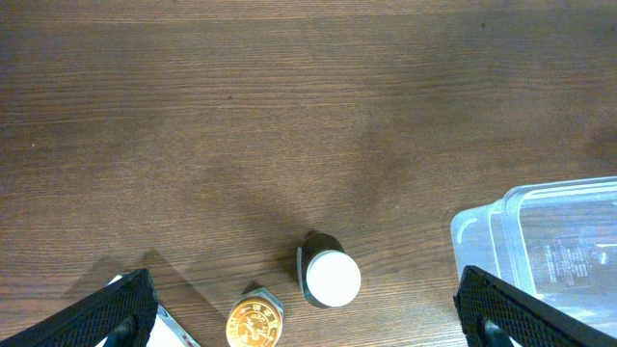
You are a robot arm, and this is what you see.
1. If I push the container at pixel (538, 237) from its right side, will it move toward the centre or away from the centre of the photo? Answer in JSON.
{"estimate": "toward the centre"}
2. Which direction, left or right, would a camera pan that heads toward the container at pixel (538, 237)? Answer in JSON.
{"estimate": "right"}
